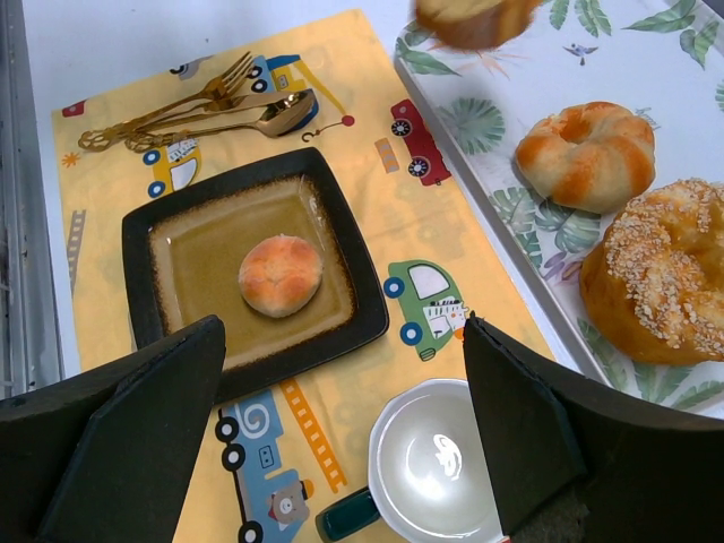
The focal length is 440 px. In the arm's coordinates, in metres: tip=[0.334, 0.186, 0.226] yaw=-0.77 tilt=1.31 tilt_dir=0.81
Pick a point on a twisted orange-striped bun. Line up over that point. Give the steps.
Twisted orange-striped bun: pixel (586, 157)
Going straight down, the gripper lands at: (368, 412)
Gap right in the picture ≈ 0.178 m
Gap up in the picture ≈ 0.188 m
Picture right, in the arm's axes = (cos(yaw), sin(yaw)) = (cos(-0.77), sin(-0.77)) = (0.718, -0.696)
Picture up, in the arm's axes = (-sin(yaw), cos(yaw)) = (0.696, 0.718)
Move = gap right * picture right + gap up * picture up = 0.178 * (0.718, -0.696) + 0.188 * (0.696, 0.718) = (0.259, 0.011) m
Target = tip + move = (0.334, 0.186) + (0.259, 0.011) = (0.593, 0.197) m
Length of the move = sqrt(0.259^2 + 0.011^2) = 0.259 m
Lined up before moving (within 0.02 m)? 0.259 >= 0.02, so no
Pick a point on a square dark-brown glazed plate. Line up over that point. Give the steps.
Square dark-brown glazed plate: pixel (187, 242)
Going straight down, the gripper lands at: (368, 412)
Gap right in the picture ≈ -0.163 m
Gap up in the picture ≈ 0.147 m
Picture right, in the arm's axes = (cos(yaw), sin(yaw)) = (cos(-0.77), sin(-0.77)) = (0.718, -0.696)
Picture up, in the arm's axes = (-sin(yaw), cos(yaw)) = (0.696, 0.718)
Move = gap right * picture right + gap up * picture up = -0.163 * (0.718, -0.696) + 0.147 * (0.696, 0.718) = (-0.015, 0.219) m
Target = tip + move = (0.334, 0.186) + (-0.015, 0.219) = (0.319, 0.405) m
Length of the move = sqrt((-0.015)^2 + 0.219^2) = 0.220 m
Lined up before moving (within 0.02 m)? 0.220 >= 0.02, so no
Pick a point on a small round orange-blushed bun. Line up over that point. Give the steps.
Small round orange-blushed bun: pixel (279, 272)
Going straight down, the gripper lands at: (368, 412)
Gap right in the picture ≈ -0.066 m
Gap up in the picture ≈ 0.099 m
Picture right, in the arm's axes = (cos(yaw), sin(yaw)) = (cos(-0.77), sin(-0.77)) = (0.718, -0.696)
Picture up, in the arm's axes = (-sin(yaw), cos(yaw)) = (0.696, 0.718)
Move = gap right * picture right + gap up * picture up = -0.066 * (0.718, -0.696) + 0.099 * (0.696, 0.718) = (0.022, 0.117) m
Target = tip + move = (0.334, 0.186) + (0.022, 0.117) = (0.356, 0.303) m
Length of the move = sqrt(0.022^2 + 0.117^2) = 0.119 m
Lined up before moving (within 0.02 m)? 0.119 >= 0.02, so no
